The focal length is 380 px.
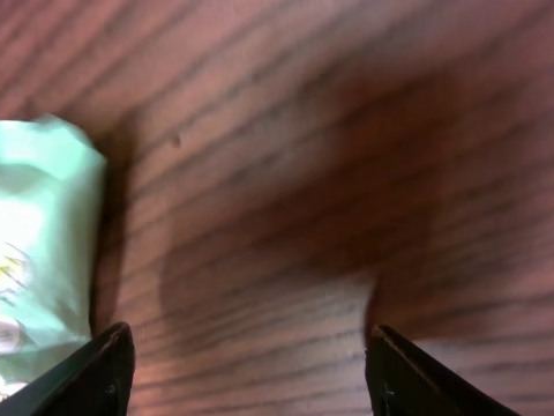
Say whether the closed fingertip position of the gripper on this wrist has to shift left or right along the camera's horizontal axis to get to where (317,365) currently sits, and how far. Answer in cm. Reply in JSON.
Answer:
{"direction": "right", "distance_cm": 1.9}

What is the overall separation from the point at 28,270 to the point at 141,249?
2.9 cm

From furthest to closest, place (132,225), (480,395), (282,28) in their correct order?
(132,225) → (282,28) → (480,395)

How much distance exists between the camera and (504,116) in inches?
3.17

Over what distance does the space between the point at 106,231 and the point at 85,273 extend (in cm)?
1.3

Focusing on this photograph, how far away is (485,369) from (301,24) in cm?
9.5

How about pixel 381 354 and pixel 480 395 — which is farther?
pixel 381 354

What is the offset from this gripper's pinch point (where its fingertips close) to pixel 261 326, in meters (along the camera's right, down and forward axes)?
(0.003, -0.001, 0.012)

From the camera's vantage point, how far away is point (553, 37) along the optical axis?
75 mm

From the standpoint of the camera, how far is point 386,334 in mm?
87

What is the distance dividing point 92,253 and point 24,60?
5.6 centimetres

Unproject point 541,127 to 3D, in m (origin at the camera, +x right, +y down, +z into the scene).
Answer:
(0.054, -0.016, 0.080)

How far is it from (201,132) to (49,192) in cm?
4.1

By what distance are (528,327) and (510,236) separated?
24mm

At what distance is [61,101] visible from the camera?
9.7cm

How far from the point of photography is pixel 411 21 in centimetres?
7.8

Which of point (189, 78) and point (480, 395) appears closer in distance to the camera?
point (480, 395)

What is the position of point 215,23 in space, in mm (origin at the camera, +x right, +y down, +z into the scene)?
(-14, -42, 85)

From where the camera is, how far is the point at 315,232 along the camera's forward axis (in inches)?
3.75

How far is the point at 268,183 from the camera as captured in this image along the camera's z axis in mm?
94

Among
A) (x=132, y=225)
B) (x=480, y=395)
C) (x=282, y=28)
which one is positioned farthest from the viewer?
(x=132, y=225)

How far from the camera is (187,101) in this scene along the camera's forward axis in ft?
0.300

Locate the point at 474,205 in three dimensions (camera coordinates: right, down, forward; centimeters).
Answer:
(4.4, -0.1, 8.7)

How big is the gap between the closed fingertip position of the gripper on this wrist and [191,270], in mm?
26

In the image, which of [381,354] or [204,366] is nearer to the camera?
[381,354]

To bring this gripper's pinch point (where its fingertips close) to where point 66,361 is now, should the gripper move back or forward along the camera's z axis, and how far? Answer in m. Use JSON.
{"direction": "back", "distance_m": 0.026}

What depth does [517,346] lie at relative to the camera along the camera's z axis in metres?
0.095
